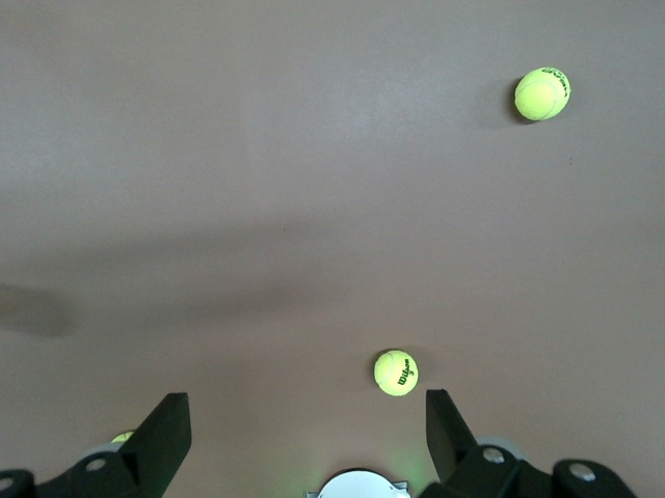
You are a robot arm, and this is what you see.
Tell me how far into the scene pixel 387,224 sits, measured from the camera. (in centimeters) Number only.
61.5
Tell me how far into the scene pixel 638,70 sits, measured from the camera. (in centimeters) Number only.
56.7
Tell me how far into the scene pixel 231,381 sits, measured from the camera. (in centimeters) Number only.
67.2
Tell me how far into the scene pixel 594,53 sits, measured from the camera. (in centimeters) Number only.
56.1
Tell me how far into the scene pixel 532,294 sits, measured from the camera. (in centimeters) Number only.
64.4
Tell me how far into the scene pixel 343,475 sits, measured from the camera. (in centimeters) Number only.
70.0
